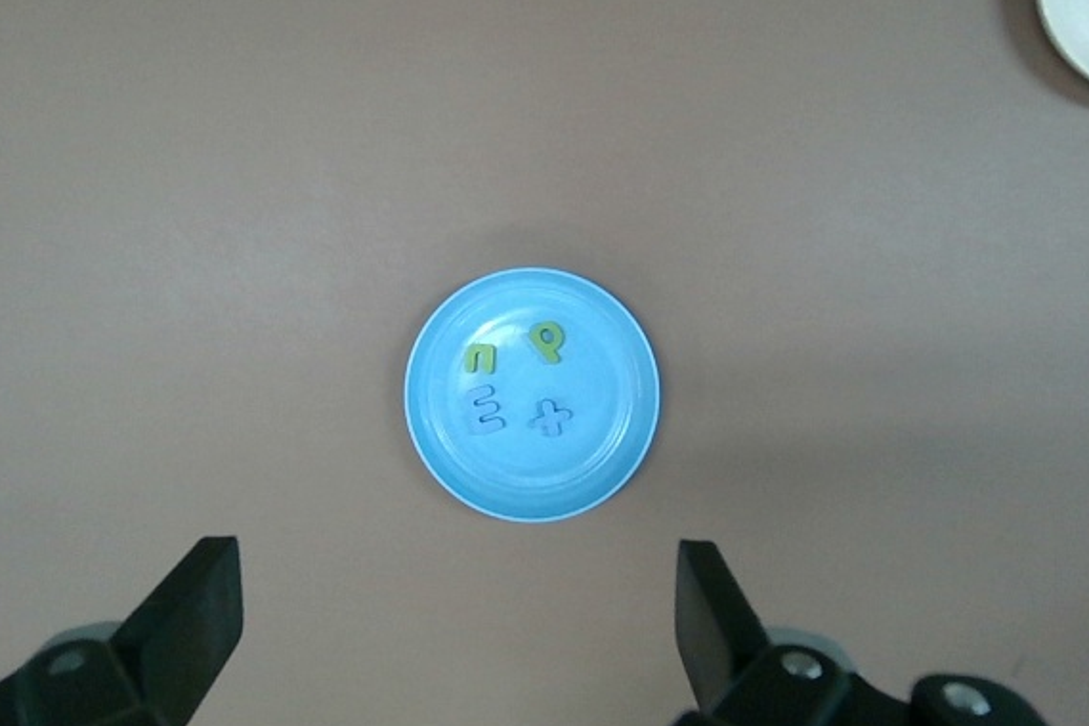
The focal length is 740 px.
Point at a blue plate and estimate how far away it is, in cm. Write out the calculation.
Pixel: (530, 375)
Opposite edges: (405, 394), (658, 394)
Apparent size = 658 - 405 = 253 px
Physical size ≈ 19.8 cm
Distance from the camera = focal length * physical size / apparent size = 740 * 19.8 / 253 = 57.9 cm
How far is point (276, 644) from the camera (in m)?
0.61
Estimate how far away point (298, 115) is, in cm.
61.2
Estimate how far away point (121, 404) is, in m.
0.61
